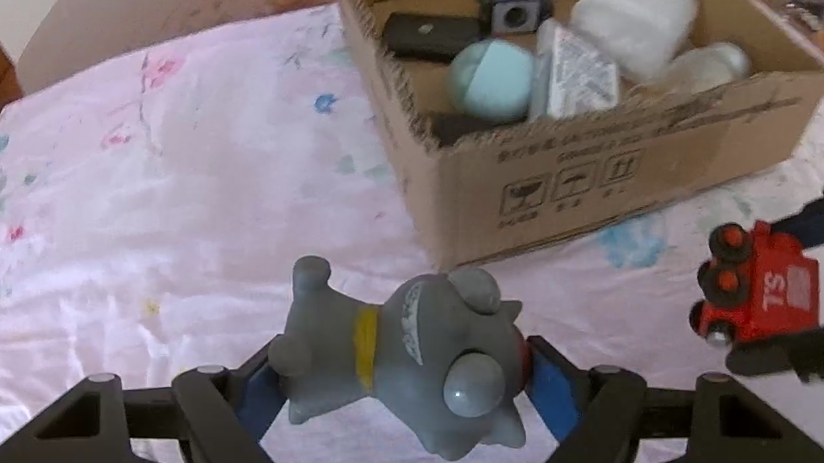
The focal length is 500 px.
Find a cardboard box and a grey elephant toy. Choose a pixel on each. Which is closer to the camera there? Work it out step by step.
Cardboard box: pixel (526, 185), depth ≈ 18.8 cm
Grey elephant toy: pixel (440, 351), depth ≈ 12.2 cm
Comparison: 12.2 < 18.8
Answer: grey elephant toy
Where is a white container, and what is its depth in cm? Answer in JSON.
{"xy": [642, 19], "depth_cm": 25.4}
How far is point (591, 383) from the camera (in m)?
0.102
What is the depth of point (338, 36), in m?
0.351
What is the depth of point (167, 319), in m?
0.206
